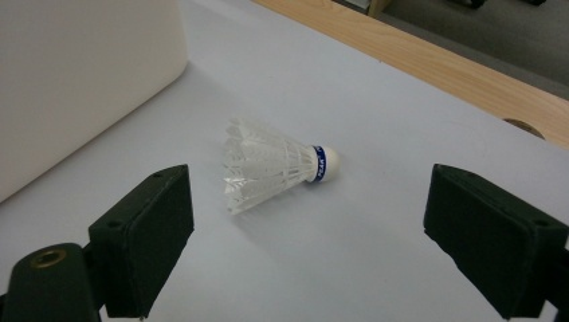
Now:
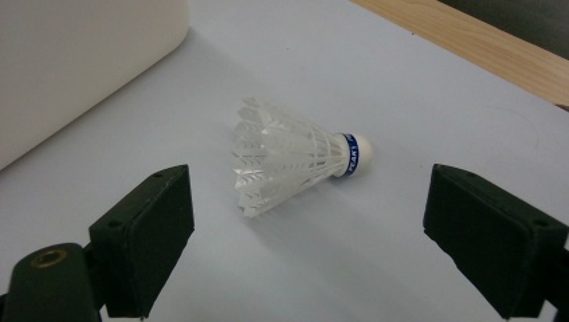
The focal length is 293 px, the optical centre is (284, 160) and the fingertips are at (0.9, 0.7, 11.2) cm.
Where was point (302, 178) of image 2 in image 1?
[279, 182]
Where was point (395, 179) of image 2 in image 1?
[360, 183]
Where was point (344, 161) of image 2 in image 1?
[314, 168]
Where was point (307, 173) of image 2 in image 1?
[283, 178]
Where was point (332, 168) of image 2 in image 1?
[303, 174]
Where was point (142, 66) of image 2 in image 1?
[147, 95]
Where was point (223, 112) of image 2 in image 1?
[214, 130]
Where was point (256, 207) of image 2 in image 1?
[242, 208]
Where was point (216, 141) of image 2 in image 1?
[209, 155]
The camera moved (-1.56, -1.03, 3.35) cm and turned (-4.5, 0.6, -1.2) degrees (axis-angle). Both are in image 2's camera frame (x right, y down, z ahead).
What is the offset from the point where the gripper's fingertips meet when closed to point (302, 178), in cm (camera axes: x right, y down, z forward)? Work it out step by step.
Same point in image 1: (279, 182)
Lens distortion: small
Corrected for the turn = (279, 182) rotated by (4.5, -0.6, 1.2) degrees = (276, 159)
Disparity in x = 276 - 302 = -26 px
Pixels from centre = 276 - 284 = -8 px
Depth = (focal length × move right - pixels from centre × move ahead) / disparity = (293 × (-1.56) - (-8) × 3.35) / (-26) = (-457.08 - (-26.8)) / (-26) = -430.28 / (-26) = 16.5 cm
Right of the camera = (x - centre x) × depth / focal length = (302 - 284) × 16.5 / 293 = 1.0 cm
Down from the camera = (y - centre y) × depth / focal length = (178 - 160) × 16.5 / 293 = 1.0 cm
From the fingertips = (right, down, depth) - fingertips = (1.0, 1.0, 16.5) - (0.9, 0.7, 11.2) = (0.1, 0.3, 5.3) cm
Between the fingers? no
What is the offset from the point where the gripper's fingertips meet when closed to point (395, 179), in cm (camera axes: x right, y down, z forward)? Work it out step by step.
Same point in image 1: (360, 183)
Lens distortion: small
Corrected for the turn = (360, 183) rotated by (4.5, -0.6, 1.2) degrees = (356, 161)
Disparity in x = 356 - 395 = -39 px
Pixels from centre = 356 - 284 = 72 px
Depth = (focal length × move right - pixels from centre × move ahead) / disparity = (293 × (-1.56) - 72 × 3.35) / (-39) = (-457.08 - 241.2) / (-39) = -698.28 / (-39) = 17.9 cm
Right of the camera = (x - centre x) × depth / focal length = (395 - 284) × 17.9 / 293 = 6.8 cm
Down from the camera = (y - centre y) × depth / focal length = (179 - 160) × 17.9 / 293 = 1.2 cm
From the fingertips = (right, down, depth) - fingertips = (6.8, 1.2, 17.9) - (0.9, 0.7, 11.2) = (5.9, 0.5, 6.7) cm
Between the fingers? no
